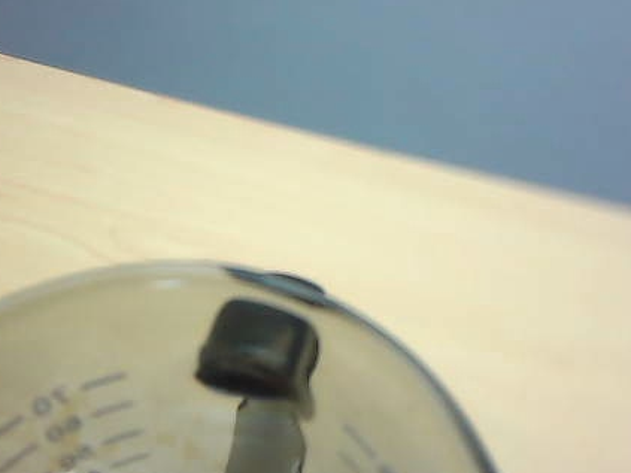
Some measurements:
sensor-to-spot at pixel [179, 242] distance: 44.8 cm.
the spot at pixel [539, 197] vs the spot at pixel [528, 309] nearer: The spot at pixel [528, 309].
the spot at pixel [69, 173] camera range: 49.8 cm.
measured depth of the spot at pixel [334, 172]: 55.3 cm.
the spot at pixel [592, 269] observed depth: 48.8 cm.
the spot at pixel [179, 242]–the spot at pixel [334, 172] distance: 16.0 cm.
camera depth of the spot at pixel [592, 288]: 46.9 cm.
